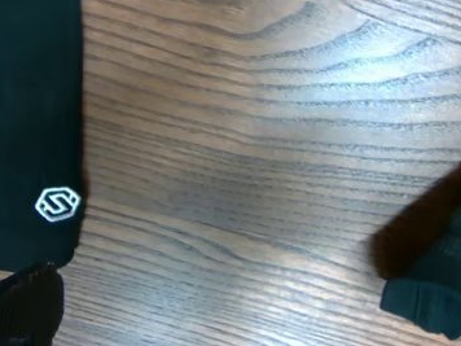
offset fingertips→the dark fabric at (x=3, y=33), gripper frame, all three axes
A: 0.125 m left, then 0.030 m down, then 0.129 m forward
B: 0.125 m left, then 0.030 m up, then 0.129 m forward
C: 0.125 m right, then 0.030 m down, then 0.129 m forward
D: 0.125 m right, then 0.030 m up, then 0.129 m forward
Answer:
B
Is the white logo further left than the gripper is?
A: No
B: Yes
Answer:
B
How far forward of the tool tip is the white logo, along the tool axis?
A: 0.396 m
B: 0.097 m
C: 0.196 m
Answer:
B
